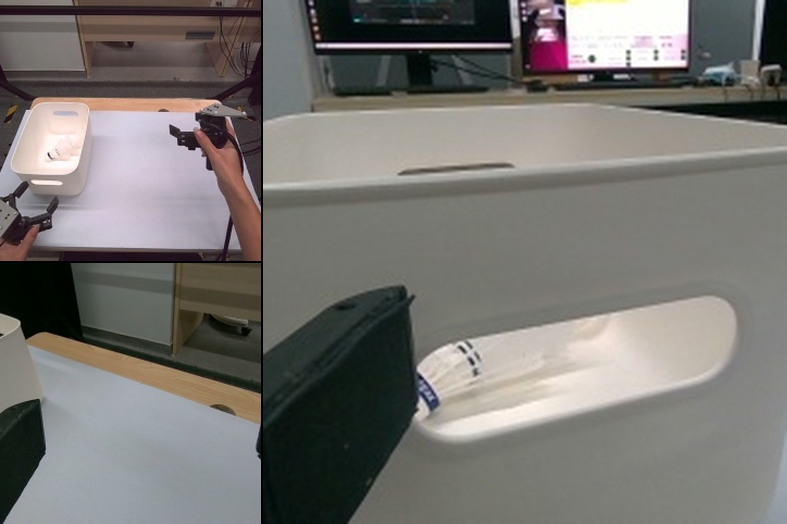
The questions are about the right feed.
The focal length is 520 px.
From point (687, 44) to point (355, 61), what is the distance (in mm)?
1245

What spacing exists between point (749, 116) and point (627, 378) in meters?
1.416

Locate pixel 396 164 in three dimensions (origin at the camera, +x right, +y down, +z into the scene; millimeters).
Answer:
(-79, -61, 349)

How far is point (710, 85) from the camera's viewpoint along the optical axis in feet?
5.842

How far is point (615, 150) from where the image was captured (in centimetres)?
30.3

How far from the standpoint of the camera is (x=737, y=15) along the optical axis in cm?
288.6

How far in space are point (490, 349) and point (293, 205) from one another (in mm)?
233

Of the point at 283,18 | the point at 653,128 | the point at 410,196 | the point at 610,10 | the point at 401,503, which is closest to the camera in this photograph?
the point at 410,196

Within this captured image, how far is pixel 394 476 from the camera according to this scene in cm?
12.5

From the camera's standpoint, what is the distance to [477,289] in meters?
0.114

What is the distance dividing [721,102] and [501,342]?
4.481 feet

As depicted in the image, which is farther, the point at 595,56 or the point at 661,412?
the point at 595,56

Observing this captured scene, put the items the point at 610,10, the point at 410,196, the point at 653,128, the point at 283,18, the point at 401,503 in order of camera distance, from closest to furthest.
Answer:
the point at 410,196, the point at 401,503, the point at 653,128, the point at 283,18, the point at 610,10

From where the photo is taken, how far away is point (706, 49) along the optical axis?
2973 mm

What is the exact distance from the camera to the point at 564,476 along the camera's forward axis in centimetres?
13.7

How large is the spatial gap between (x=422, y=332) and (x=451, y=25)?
1766 mm

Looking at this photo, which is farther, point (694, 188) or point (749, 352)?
point (749, 352)

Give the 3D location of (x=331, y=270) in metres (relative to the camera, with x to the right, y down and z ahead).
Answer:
(-0.036, 0.002, 0.107)

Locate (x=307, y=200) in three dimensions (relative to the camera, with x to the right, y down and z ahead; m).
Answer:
(-0.038, -0.011, 0.102)

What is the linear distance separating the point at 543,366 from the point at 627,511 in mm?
164

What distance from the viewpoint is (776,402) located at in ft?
0.508

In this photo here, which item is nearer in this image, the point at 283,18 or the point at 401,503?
the point at 401,503

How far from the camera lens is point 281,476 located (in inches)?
2.32
